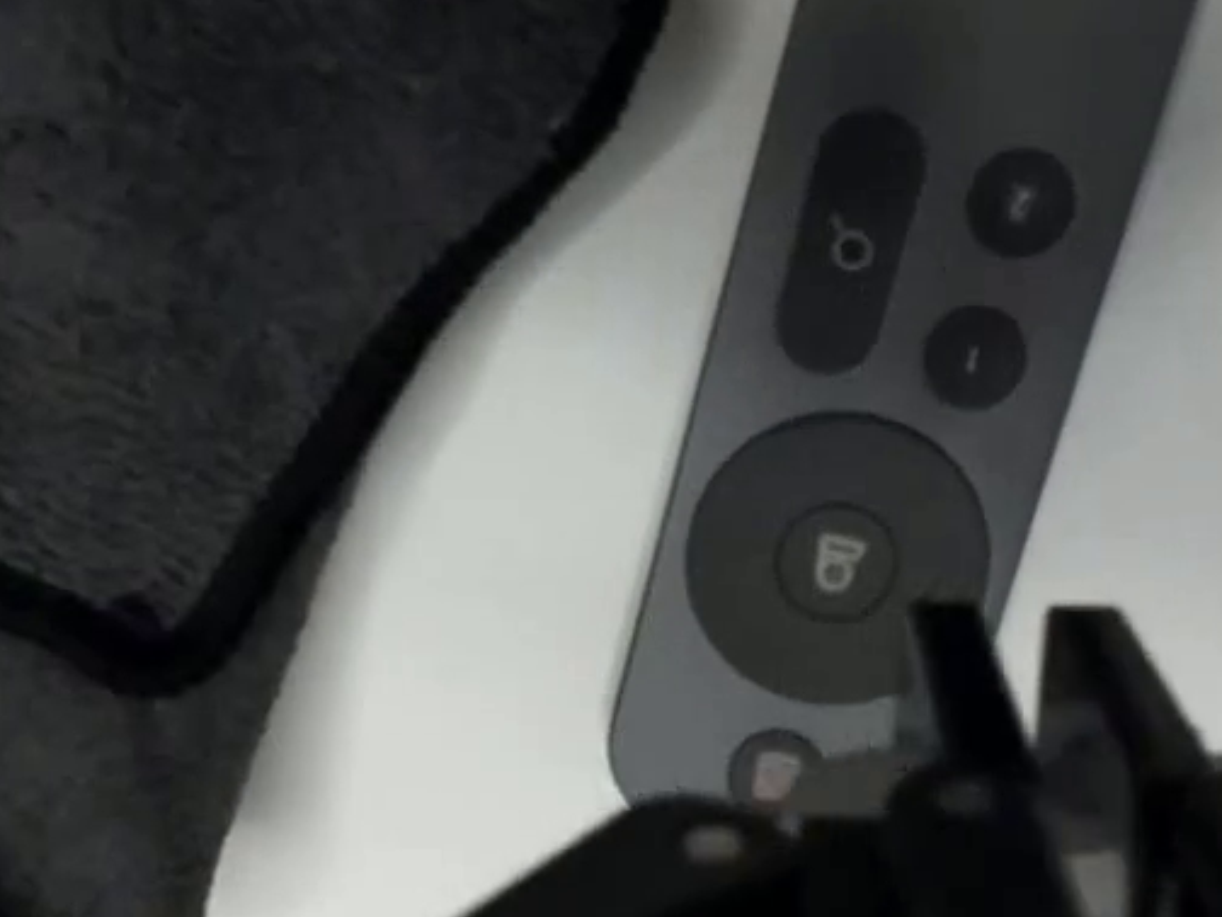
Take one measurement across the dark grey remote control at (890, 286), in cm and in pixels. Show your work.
True span ~ 4.7 cm
Edges: (733, 245), (1090, 338)
Apparent span = sqrt((1090 - 733)**2 + (338 - 245)**2) = 369 px
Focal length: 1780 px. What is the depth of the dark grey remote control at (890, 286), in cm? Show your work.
Depth = focal length * true span / apparent span = 1780 * 4.7 / 369 = 22.7 cm
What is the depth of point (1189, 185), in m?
0.224
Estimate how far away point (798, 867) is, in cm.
12.0
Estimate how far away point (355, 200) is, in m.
0.191
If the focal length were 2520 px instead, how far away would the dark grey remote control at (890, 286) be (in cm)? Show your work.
Depth = focal length * true span / apparent span = 2520 * 4.7 / 369 = 32.1 cm
